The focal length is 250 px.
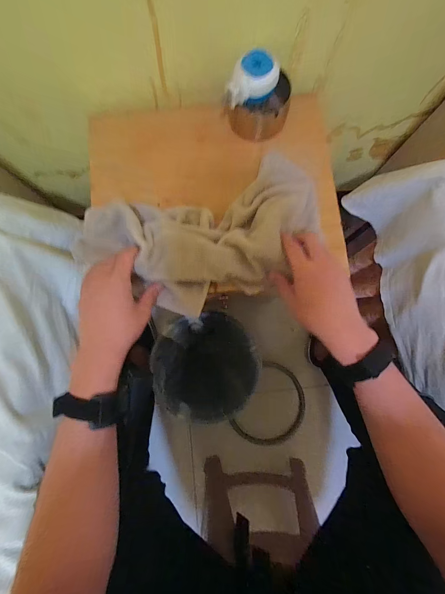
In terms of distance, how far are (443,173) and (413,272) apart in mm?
173

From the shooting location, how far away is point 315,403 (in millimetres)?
770

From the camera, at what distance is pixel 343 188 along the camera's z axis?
0.728 meters

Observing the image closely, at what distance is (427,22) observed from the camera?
41.7 centimetres

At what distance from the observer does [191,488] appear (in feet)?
2.440

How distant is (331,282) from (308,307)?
0.039 metres

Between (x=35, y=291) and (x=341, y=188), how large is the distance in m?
0.810

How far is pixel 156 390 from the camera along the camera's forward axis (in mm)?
556

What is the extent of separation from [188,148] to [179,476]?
858 mm

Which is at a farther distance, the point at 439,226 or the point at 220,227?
the point at 439,226

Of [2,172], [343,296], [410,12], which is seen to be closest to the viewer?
[343,296]

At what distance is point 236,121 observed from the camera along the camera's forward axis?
1.343 feet

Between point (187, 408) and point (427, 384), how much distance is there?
1.632ft

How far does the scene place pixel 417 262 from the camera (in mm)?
475

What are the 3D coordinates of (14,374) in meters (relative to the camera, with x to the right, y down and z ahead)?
(-0.338, 0.126, 0.401)

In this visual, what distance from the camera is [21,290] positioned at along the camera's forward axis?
1.410 ft

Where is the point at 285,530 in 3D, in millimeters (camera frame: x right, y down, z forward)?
(149, 547, 577)

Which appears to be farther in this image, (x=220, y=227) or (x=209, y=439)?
(x=209, y=439)

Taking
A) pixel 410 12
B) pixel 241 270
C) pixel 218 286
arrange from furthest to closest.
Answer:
pixel 410 12 → pixel 218 286 → pixel 241 270

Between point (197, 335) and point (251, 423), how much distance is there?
376 mm

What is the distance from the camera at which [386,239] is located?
1.774 ft

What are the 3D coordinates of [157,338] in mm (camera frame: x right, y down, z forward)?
(-151, 94, 567)

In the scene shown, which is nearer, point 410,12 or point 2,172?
point 410,12
